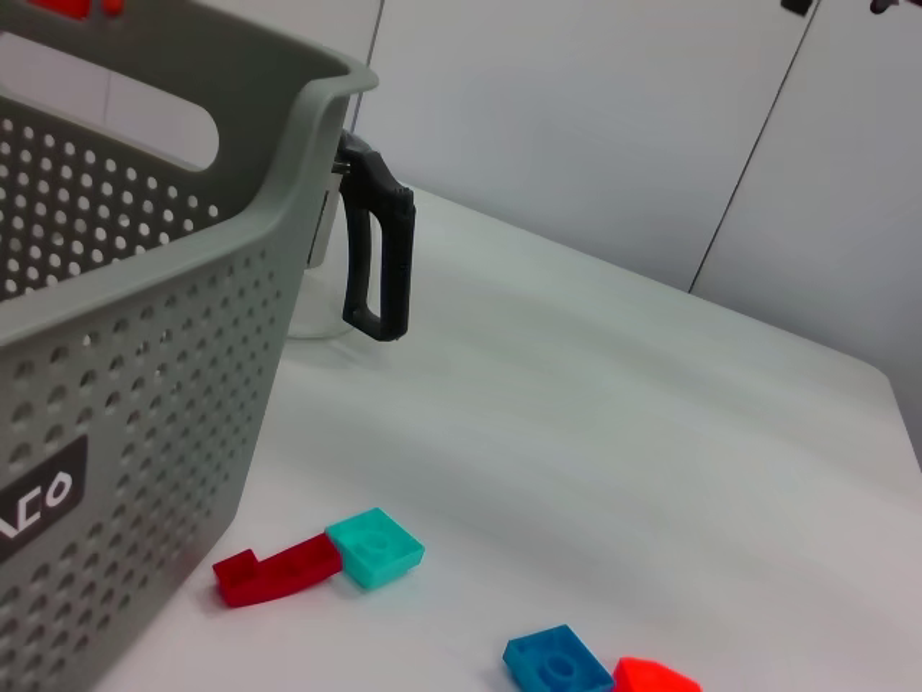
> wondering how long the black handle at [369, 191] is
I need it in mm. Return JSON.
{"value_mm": 109}
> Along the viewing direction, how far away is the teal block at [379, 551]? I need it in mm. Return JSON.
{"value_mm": 370}
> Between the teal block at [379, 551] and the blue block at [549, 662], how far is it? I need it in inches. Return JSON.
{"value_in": 3.2}
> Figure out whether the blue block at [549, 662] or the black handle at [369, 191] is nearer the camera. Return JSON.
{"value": "blue block"}
